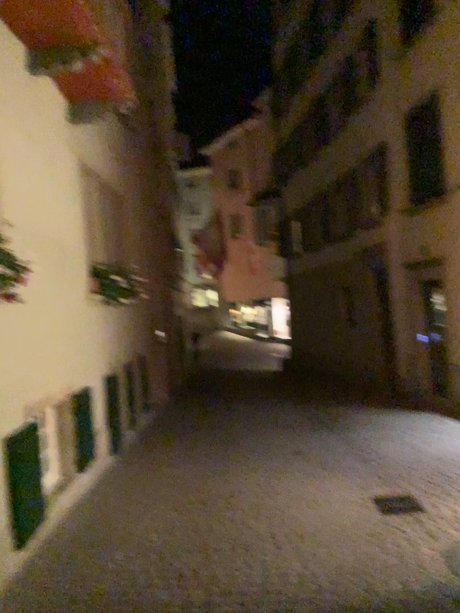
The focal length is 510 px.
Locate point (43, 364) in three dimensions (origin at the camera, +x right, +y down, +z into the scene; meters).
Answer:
(-1.56, 0.54, 4.31)

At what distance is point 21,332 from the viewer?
12.5ft

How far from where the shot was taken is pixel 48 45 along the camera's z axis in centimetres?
426

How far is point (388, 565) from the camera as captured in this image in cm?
359

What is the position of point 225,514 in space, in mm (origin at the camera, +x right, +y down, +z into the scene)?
(-34, 1977, 4711)

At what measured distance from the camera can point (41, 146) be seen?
4.35 m

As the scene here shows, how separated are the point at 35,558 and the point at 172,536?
106 centimetres

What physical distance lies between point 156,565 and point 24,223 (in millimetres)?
2759

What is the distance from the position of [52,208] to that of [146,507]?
9.74 feet

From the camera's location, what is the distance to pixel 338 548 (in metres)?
3.89

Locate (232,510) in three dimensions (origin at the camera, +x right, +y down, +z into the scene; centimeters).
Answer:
(3, 198, 482)

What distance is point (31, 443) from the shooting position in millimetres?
3738

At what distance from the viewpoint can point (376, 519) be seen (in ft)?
14.6

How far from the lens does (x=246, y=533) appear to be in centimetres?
424

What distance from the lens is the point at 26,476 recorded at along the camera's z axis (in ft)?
12.0
